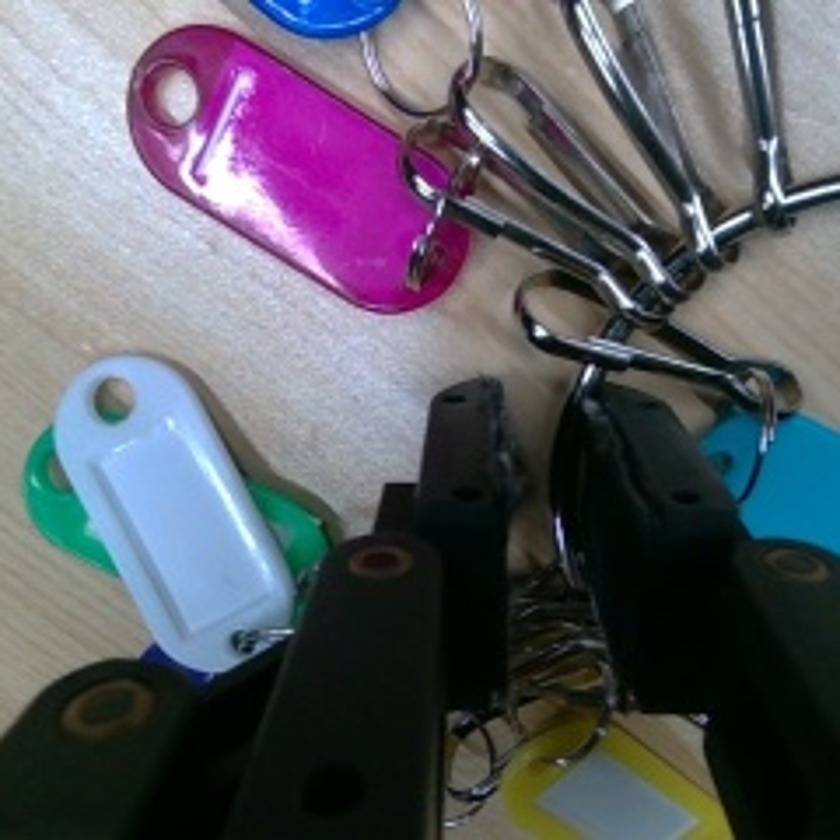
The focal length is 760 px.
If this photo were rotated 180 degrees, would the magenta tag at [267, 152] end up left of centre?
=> no
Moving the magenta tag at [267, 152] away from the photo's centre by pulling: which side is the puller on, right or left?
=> left
